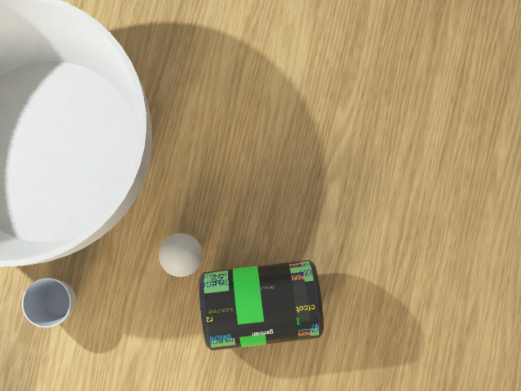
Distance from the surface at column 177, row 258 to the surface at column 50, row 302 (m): 0.14 metres
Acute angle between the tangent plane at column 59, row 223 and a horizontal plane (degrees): 0°
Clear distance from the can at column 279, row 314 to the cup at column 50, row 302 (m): 0.12 metres
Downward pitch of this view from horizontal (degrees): 84°
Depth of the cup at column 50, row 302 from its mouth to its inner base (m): 0.05 metres
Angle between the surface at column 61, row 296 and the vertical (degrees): 90°
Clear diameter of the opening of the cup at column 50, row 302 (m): 0.04 metres
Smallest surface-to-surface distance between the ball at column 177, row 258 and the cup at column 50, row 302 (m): 0.09 metres
